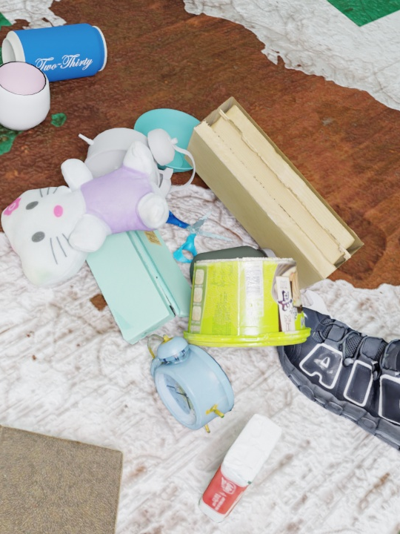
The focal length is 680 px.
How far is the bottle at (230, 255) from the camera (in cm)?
89.1
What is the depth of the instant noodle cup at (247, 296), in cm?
79.1
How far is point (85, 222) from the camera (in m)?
0.787
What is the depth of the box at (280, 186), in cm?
89.2
